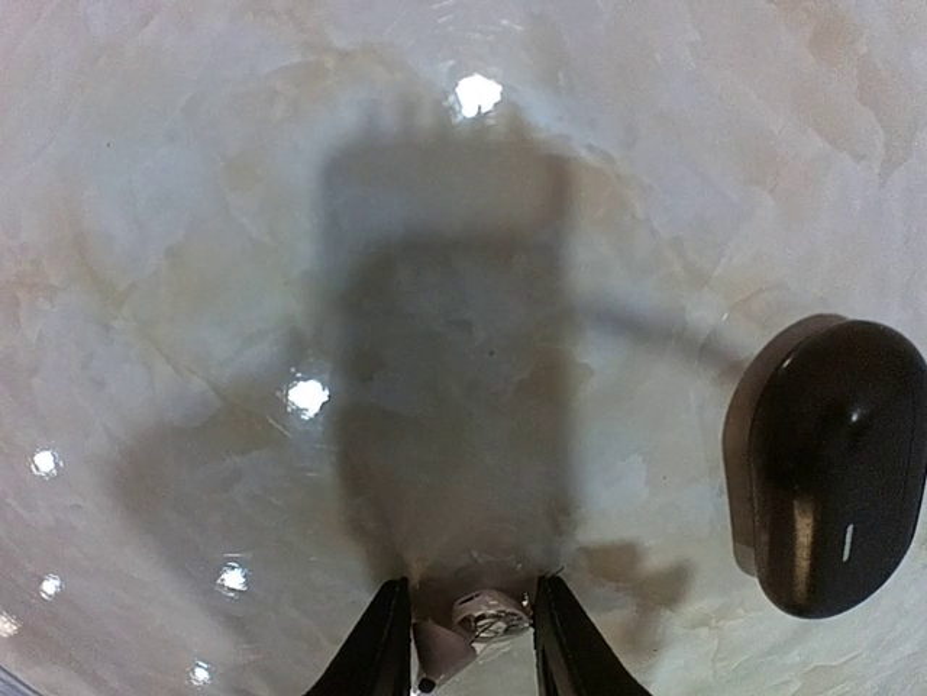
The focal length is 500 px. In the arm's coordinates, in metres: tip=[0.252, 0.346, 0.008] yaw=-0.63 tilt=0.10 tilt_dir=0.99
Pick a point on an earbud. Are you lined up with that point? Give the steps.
Earbud: pixel (471, 628)
Spot straight below the gripper: (471, 600)
Gap right in the picture: about 0.001 m
Gap up in the picture: about -0.001 m
Picture right, in the arm's axes = (cos(yaw), sin(yaw)) = (cos(-0.63), sin(-0.63)) = (0.808, -0.589)
Picture up, in the arm's axes = (-sin(yaw), cos(yaw)) = (0.589, 0.808)
Move = gap right * picture right + gap up * picture up = 0.001 * (0.808, -0.589) + (-0.001) * (0.589, 0.808) = (0.000, -0.001) m
Target = tip + move = (0.252, 0.346) + (0.000, -0.001) = (0.252, 0.345) m
Distance to move = sqrt(0.000^2 + (-0.001)^2) = 0.001 m
Lined up (within 0.02 m)? 0.001 < 0.02, so yes
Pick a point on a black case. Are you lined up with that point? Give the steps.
Black case: pixel (840, 464)
Spot straight below the gripper: (471, 600)
Gap right in the picture: about 0.059 m
Gap up in the picture: about 0.042 m
Picture right, in the arm's axes = (cos(yaw), sin(yaw)) = (cos(-0.63), sin(-0.63)) = (0.808, -0.589)
Picture up, in the arm's axes = (-sin(yaw), cos(yaw)) = (0.589, 0.808)
Move = gap right * picture right + gap up * picture up = 0.059 * (0.808, -0.589) + 0.042 * (0.589, 0.808) = (0.072, -0.001) m
Target = tip + move = (0.252, 0.346) + (0.072, -0.001) = (0.324, 0.345) m
Distance to move = sqrt(0.072^2 + (-0.001)^2) = 0.072 m
Lined up (within 0.02 m)? 0.072 >= 0.02, so no
